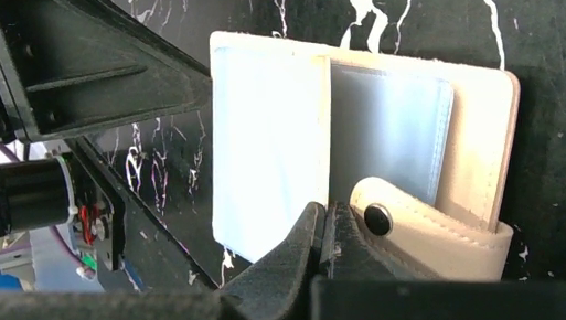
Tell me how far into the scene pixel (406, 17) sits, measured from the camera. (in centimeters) 14.9 cm
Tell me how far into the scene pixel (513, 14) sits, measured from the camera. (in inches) 4.7 in
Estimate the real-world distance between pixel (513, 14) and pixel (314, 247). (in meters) 0.081 m
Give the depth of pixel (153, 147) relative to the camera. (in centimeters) 33.0 cm
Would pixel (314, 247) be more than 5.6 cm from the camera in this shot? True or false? true
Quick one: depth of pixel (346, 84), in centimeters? 15.5 cm
